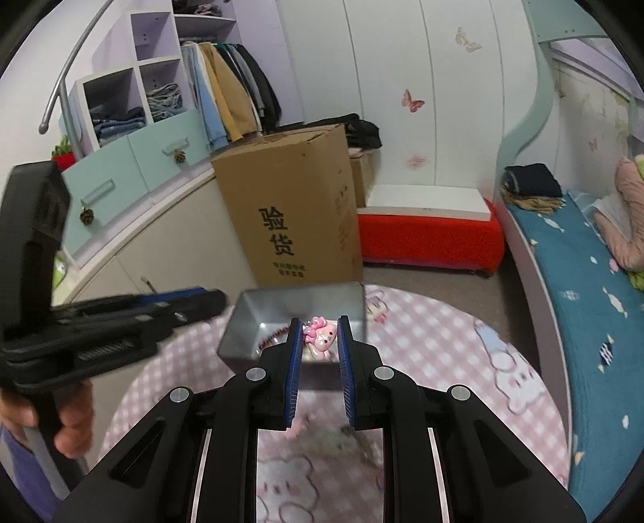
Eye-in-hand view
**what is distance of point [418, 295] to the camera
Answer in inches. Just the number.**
12.4

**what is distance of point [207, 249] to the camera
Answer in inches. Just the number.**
36.2

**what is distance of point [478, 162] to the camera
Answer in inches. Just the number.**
43.6

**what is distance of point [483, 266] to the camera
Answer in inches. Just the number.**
44.4

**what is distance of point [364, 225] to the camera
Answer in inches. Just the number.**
48.6

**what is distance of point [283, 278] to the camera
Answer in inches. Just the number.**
44.9

